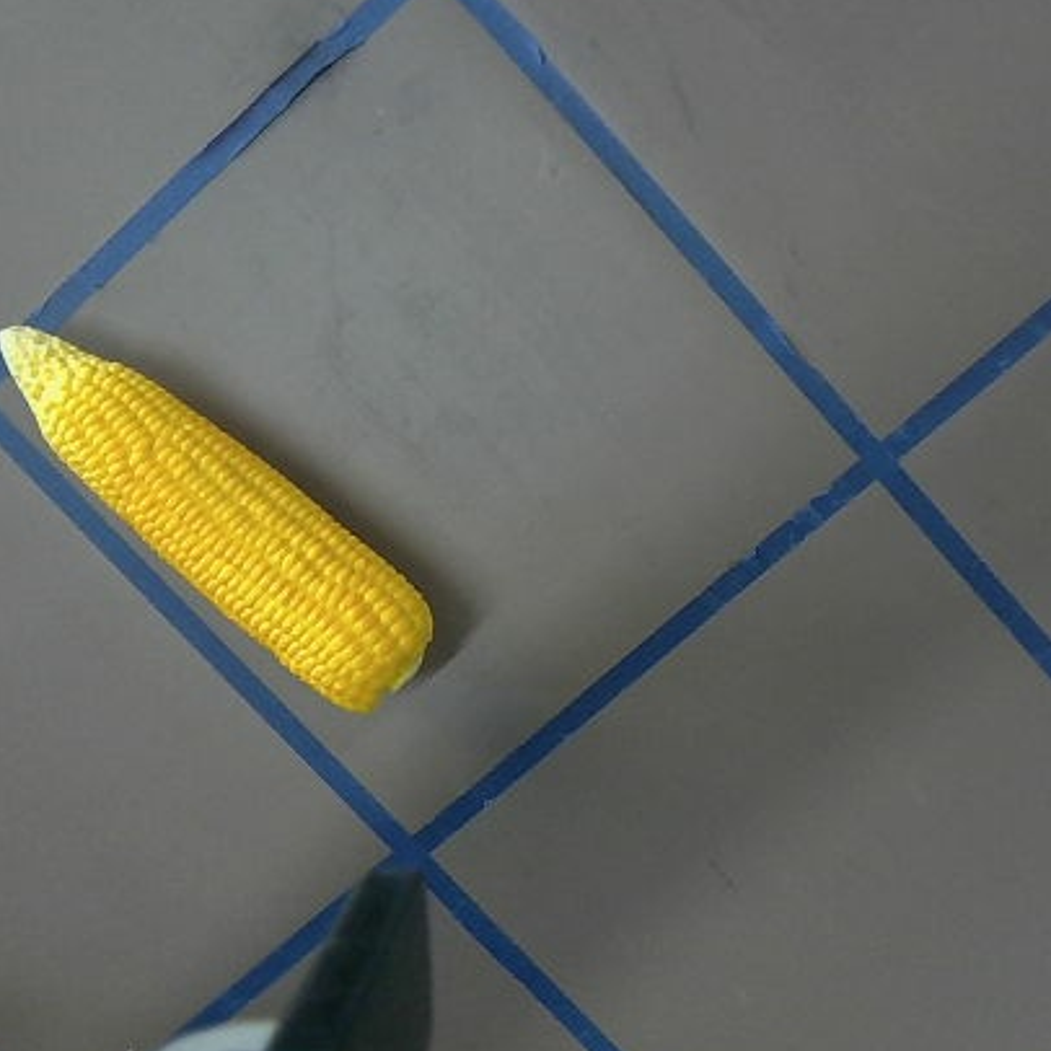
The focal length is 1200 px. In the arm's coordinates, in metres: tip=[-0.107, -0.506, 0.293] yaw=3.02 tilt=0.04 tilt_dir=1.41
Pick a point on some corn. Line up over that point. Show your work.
Corn: pixel (231, 524)
Spot straight below the gripper: (725, 504)
Offset right in the picture ≈ -0.168 m
Offset up in the picture ≈ 0.003 m
Picture right, in the arm's axes = (cos(yaw), sin(yaw)) = (cos(3.02), sin(3.02)) = (-0.993, 0.121)
Picture up, in the arm's axes = (-sin(yaw), cos(yaw)) = (-0.121, -0.993)
Move = offset right × picture right + offset up × picture up = -0.168 × (-0.993, 0.121) + 0.003 × (-0.121, -0.993) = (0.166, -0.023) m
New position = tip + move = (-0.107, -0.506) + (0.166, -0.023) = (0.059, -0.529) m
Distance to move = √(0.166² + (-0.023)²) = 0.168 m
Already lined up (within 0.02 m)? 0.168 ≥ 0.02, so no
